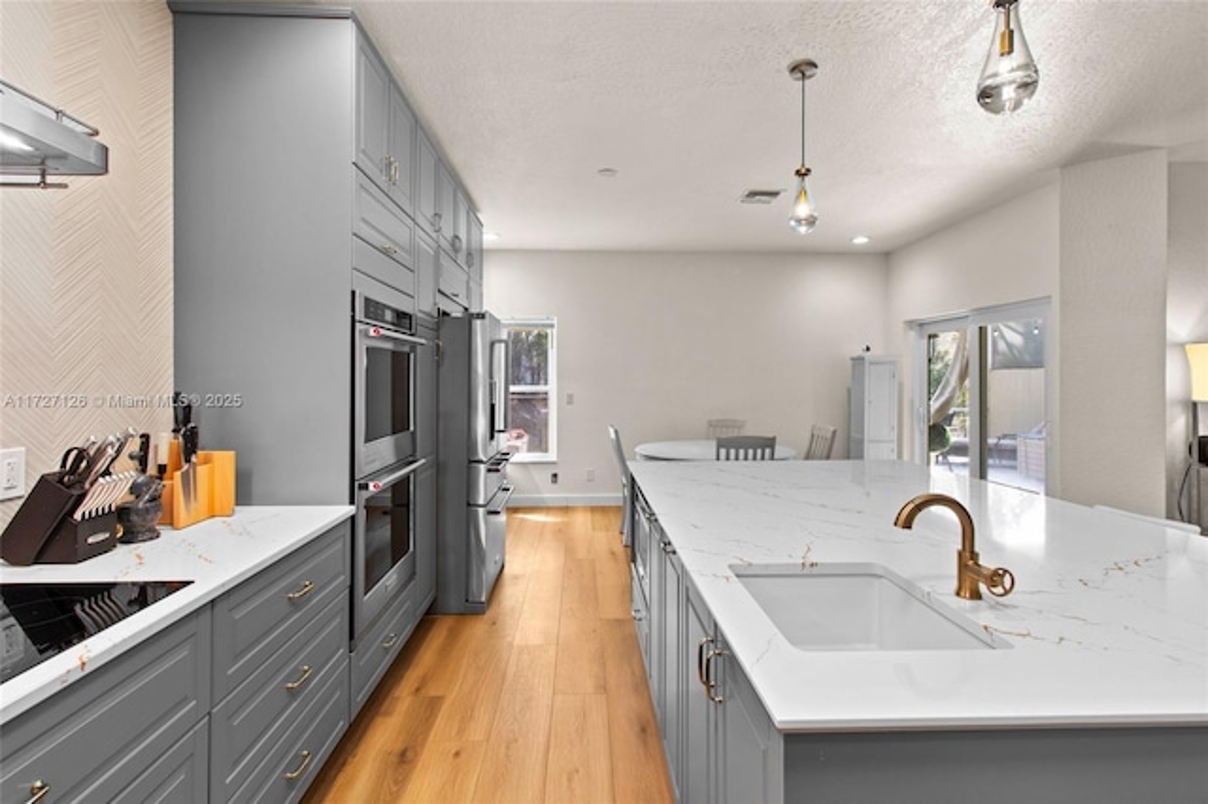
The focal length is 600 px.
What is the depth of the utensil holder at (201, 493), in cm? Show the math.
Edges: (199, 451), (199, 522)
Real size ≈ 21.8 cm
Size in pixels = 522 − 451 = 71 px
Distance from the camera = focal length × real size / size in pixels = 600 × 21.8 / 71 = 184.2 cm
